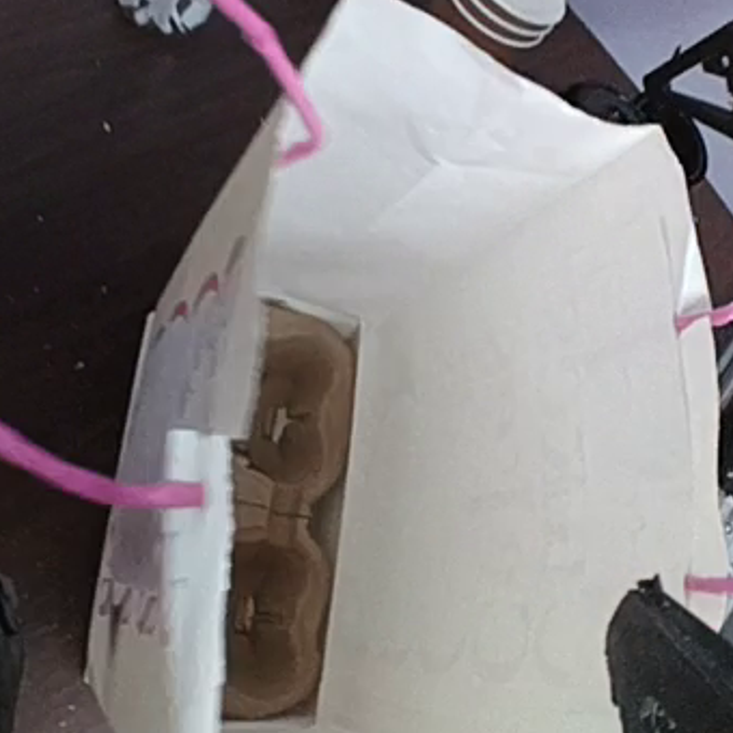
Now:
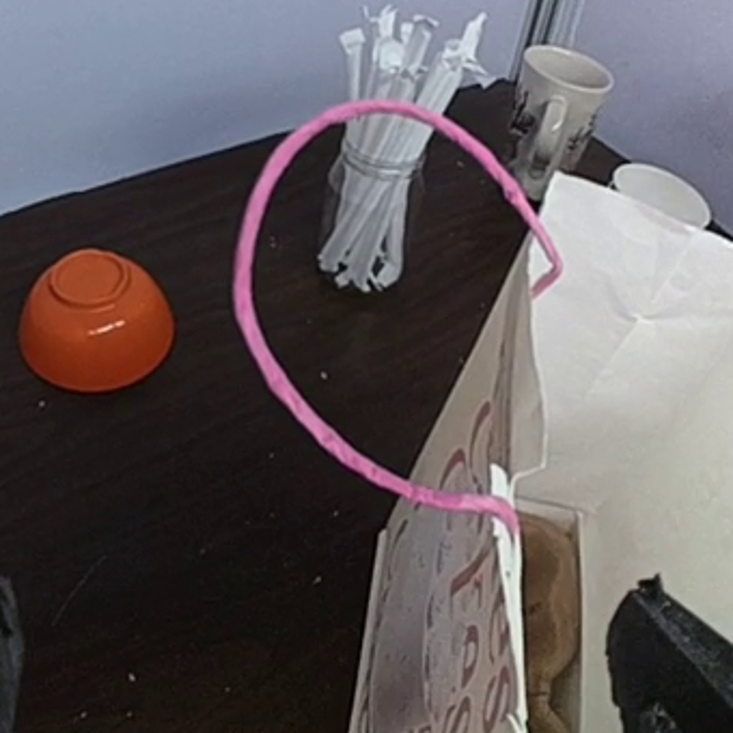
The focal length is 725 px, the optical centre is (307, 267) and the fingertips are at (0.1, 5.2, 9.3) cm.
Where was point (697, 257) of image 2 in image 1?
[524, 115]
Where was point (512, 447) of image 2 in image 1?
[211, 395]
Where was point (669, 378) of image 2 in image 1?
[472, 221]
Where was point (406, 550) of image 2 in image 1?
[158, 368]
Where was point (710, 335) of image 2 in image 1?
[527, 190]
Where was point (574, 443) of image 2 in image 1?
[360, 259]
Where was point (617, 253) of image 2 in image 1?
[428, 91]
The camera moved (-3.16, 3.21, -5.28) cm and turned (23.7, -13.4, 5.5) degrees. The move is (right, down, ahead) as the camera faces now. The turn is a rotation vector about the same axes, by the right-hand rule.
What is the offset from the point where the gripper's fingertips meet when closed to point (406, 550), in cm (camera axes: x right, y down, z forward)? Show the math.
In image 1: (158, 368)
Lens distortion: too large to triangulate
Depth ≈ 31.0 cm
Right of the camera ≈ 4.5 cm
Down from the camera ≈ 12.9 cm
From the fingertips = (right, down, depth) − fingertips = (4.5, 12.9, 31.0) − (0.1, 5.2, 9.3) = (4.4, 7.7, 21.7) cm
Would the fingertips close on that exact spot? no
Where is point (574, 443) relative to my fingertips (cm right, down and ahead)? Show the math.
In image 1: (360, 259)
Lens distortion: too large to triangulate
Depth ≈ 32.7 cm
Right of the camera ≈ 12.9 cm
Down from the camera ≈ 8.5 cm
From the fingertips = (right, down, depth) − fingertips = (12.9, 8.5, 32.7) − (0.1, 5.2, 9.3) = (12.8, 3.3, 23.4) cm
Would the fingertips close on that exact spot? no
